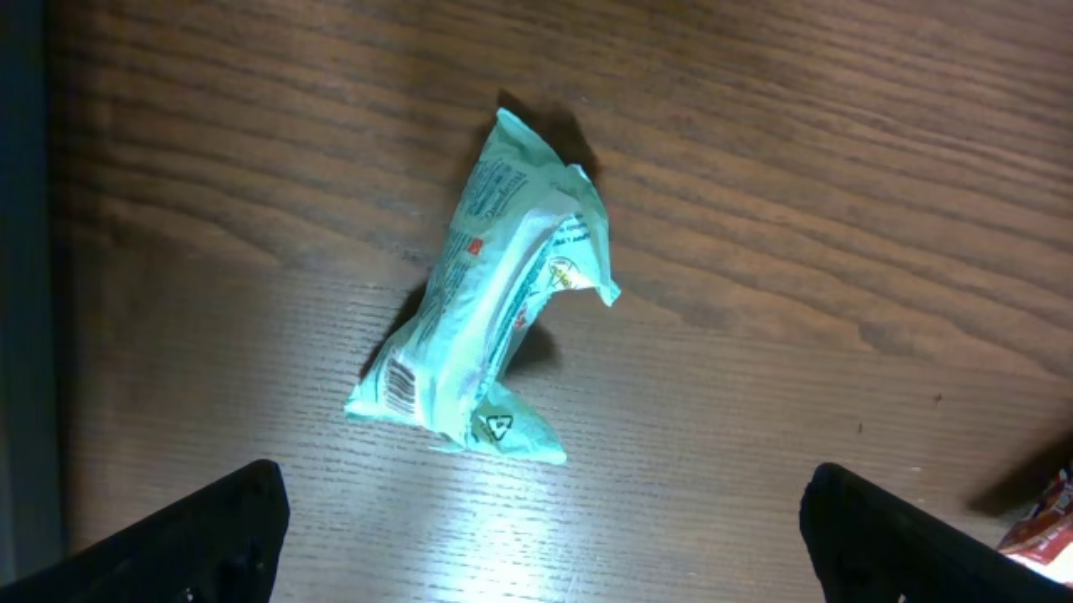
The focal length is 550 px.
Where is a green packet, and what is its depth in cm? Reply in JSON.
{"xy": [527, 252], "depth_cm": 16.8}
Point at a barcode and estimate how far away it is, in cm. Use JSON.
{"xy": [399, 401], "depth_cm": 18.6}
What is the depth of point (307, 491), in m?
0.228
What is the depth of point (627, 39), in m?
0.199
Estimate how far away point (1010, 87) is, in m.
0.217
